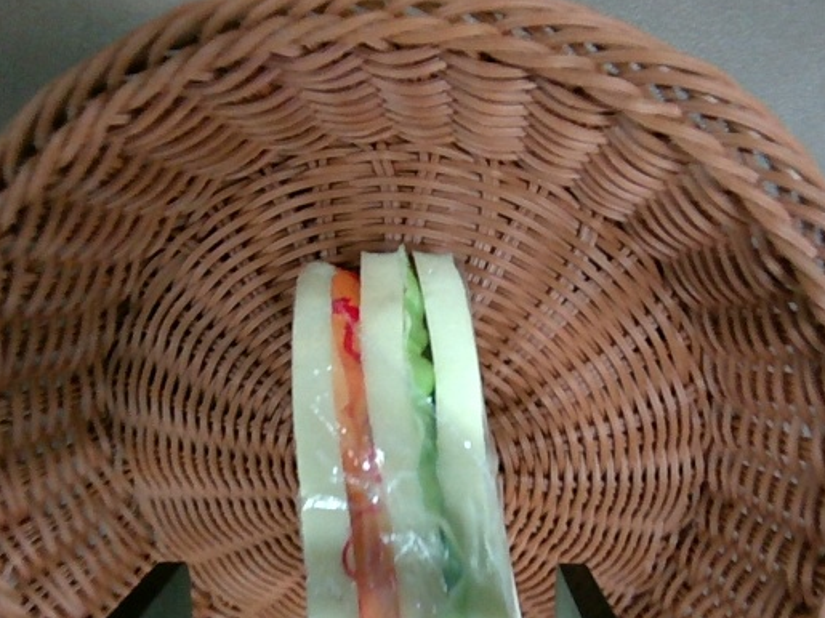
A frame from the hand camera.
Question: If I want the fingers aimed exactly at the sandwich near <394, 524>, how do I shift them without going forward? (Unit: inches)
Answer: right: 0.2 in, up: 0.7 in

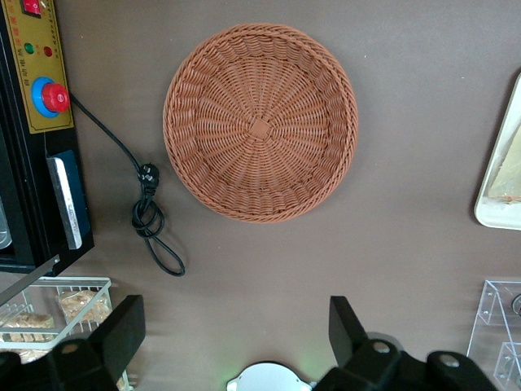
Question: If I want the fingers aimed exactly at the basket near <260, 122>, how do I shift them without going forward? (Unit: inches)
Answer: right: 0.4 in, up: 4.6 in

